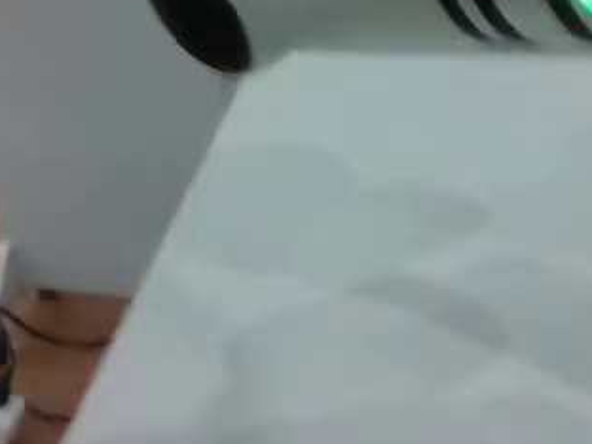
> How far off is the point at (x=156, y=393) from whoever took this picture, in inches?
15.9
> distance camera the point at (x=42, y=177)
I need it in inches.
63.5
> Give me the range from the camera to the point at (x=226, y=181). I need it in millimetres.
536
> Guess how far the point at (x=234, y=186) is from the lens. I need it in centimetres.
53.1
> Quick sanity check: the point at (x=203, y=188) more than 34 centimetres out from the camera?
yes
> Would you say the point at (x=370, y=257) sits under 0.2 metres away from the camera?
no
